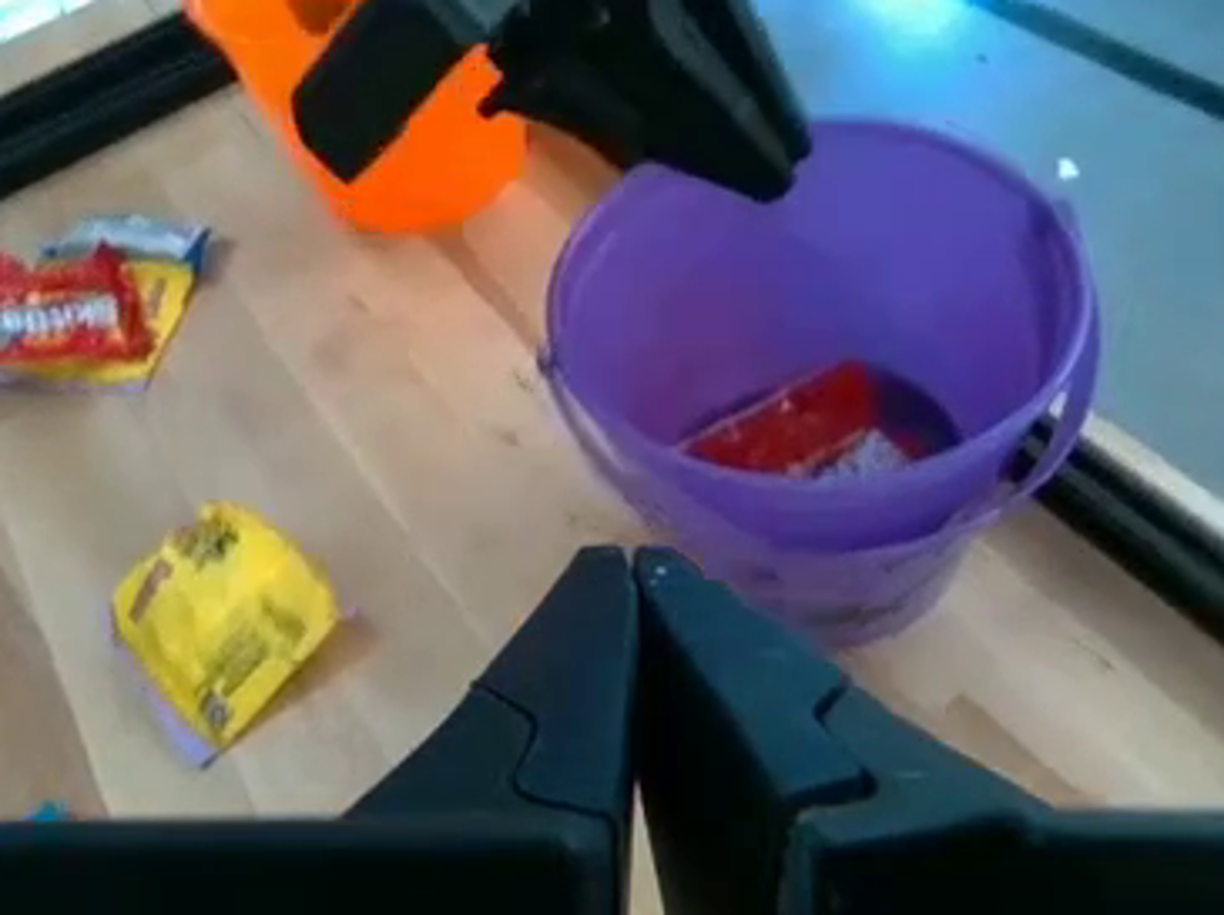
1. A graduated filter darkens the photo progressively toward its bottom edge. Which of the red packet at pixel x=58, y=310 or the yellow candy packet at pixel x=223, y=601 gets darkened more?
The yellow candy packet.
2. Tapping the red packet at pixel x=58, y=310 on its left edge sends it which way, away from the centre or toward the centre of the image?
Toward the centre.
